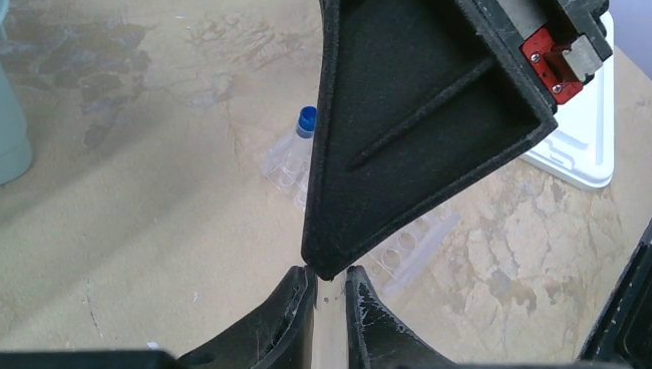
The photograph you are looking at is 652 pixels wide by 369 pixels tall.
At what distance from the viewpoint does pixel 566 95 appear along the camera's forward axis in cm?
10.7

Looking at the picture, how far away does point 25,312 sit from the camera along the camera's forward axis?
25.3 centimetres

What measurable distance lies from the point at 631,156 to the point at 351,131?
0.477m

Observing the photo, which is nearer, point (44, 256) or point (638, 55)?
point (44, 256)

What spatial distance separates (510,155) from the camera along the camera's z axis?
0.109m

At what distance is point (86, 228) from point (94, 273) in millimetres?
30

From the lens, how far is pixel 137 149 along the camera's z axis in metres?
0.313

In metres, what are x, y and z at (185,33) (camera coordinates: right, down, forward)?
(-0.115, -0.124, 0.367)

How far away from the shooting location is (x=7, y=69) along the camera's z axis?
1.027ft

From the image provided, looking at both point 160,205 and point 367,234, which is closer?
point 367,234

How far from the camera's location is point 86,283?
268 mm

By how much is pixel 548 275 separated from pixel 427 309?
12.6cm

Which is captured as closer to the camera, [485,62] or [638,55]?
[485,62]

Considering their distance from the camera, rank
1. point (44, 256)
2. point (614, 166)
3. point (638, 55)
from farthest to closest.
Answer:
point (638, 55) > point (614, 166) > point (44, 256)

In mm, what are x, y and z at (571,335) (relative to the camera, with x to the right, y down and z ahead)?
(206, 127, 342)

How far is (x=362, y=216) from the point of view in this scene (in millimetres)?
127

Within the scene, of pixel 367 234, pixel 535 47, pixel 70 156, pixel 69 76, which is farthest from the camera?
pixel 69 76

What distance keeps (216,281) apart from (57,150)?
137mm

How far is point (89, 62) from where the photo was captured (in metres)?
0.332

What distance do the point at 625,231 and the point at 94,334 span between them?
0.465 metres

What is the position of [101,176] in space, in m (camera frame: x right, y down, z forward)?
(-0.150, -0.005, 0.298)

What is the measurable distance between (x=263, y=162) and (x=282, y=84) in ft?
0.255

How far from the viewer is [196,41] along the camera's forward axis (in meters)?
0.367
